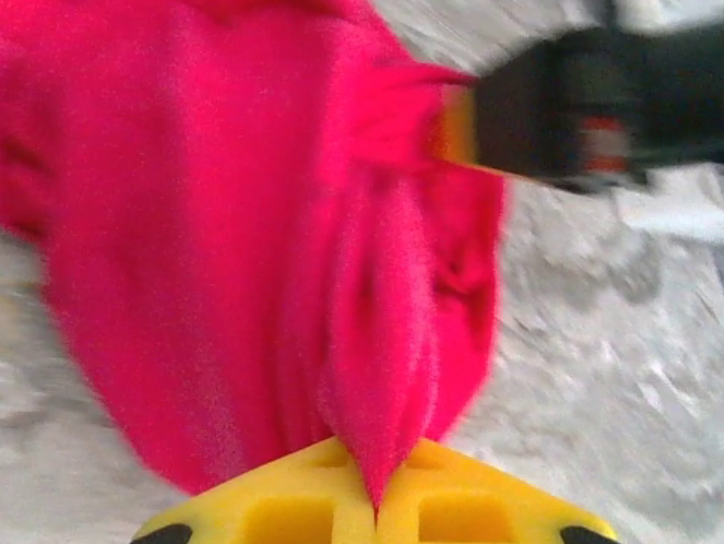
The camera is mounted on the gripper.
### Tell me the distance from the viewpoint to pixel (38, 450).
~23.2 centimeters

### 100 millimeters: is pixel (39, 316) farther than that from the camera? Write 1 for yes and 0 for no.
1

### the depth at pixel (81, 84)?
~24.2 centimeters

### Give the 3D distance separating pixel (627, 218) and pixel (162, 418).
~48.2 centimeters

